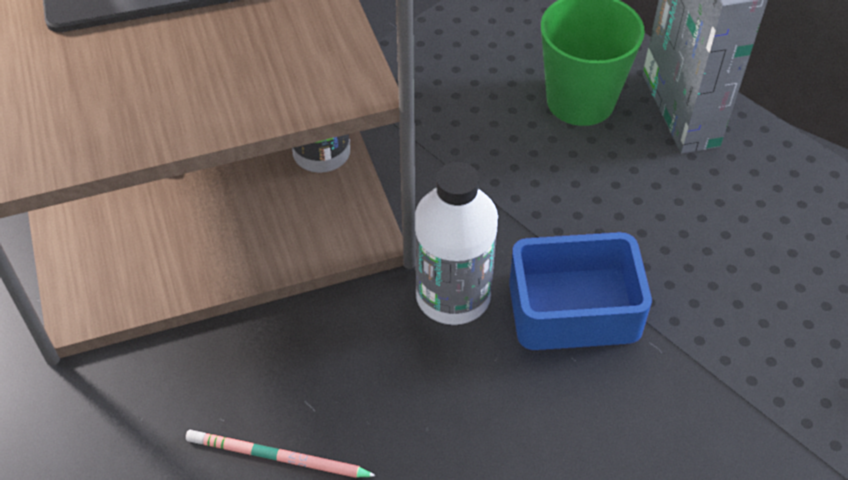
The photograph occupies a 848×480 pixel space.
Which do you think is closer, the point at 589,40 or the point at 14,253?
the point at 14,253

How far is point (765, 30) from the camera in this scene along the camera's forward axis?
1.241m

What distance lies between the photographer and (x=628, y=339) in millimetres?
837

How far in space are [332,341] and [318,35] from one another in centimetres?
23.6

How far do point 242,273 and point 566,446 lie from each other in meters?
0.290

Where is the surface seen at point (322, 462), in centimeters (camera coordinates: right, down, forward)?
(-7.3, 16.0, 77.3)

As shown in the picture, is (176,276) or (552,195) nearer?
(176,276)

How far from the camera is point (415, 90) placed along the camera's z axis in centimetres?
101.1

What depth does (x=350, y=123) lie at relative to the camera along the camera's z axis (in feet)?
2.425

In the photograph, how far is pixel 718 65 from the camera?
2.888 ft

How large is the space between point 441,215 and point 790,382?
299mm

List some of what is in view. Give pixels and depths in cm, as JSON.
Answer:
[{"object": "bottle", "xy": [455, 246], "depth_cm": 77.4}, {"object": "cup", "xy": [593, 40], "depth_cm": 98.7}]

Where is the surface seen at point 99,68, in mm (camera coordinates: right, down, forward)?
(-231, -122, 766)

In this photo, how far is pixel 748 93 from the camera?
4.325ft

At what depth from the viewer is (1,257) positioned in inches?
28.45

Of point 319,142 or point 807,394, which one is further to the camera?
point 319,142

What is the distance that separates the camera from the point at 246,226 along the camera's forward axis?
89.6cm

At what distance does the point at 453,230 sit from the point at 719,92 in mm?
291
